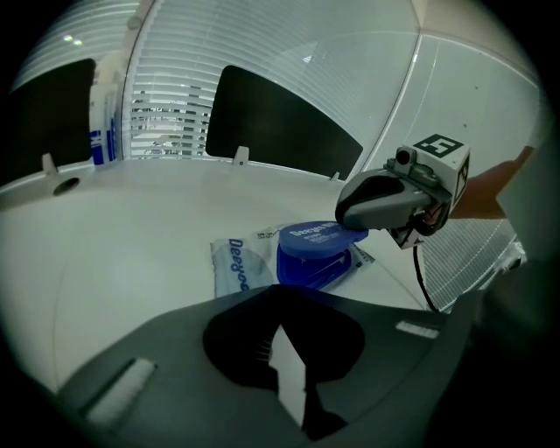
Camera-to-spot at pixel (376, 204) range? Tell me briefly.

It's about 4.2 in away.

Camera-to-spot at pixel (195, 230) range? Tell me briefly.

It's about 5.6 in away.

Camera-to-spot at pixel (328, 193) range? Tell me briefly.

It's about 17.5 in away.

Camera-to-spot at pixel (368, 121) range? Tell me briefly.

It's about 21.6 in away.

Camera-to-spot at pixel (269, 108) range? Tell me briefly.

It's about 11.6 in away.

